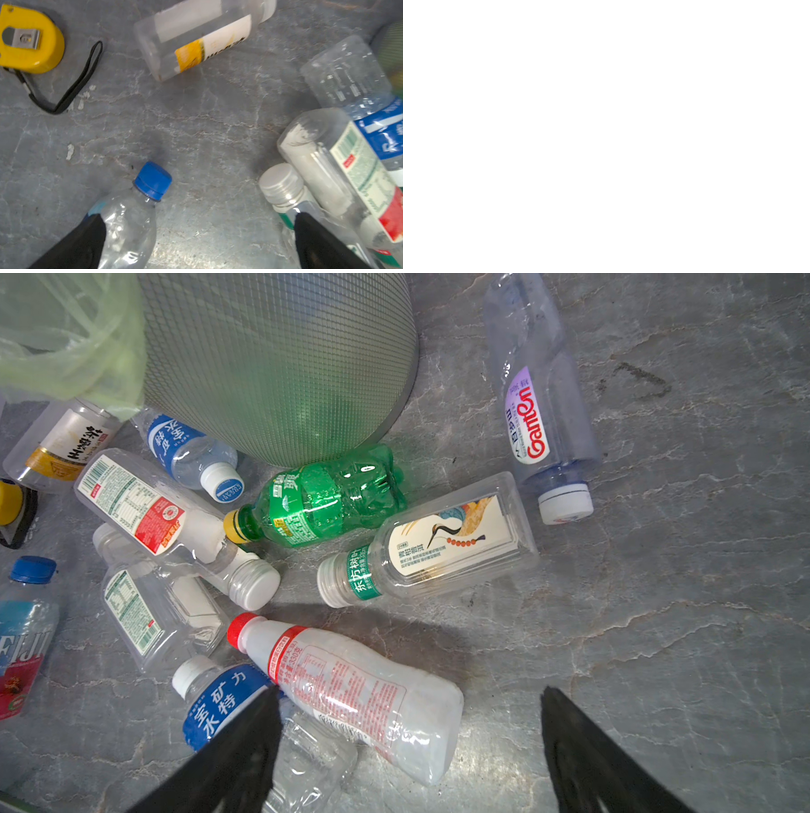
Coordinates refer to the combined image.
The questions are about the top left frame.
Prompt: From the wrist camera view, is the yellow tape measure at (27, 41) on the gripper's left side?
Response: Yes

Prompt: Measure how far the yellow tape measure at (27, 41) sits above or below the gripper's centerline in the wrist view.
Response: 6.5 cm up

Prompt: how much further does the gripper need to advance to be level with the yellow tape measure at (27, 41)
Response: 13.7 cm

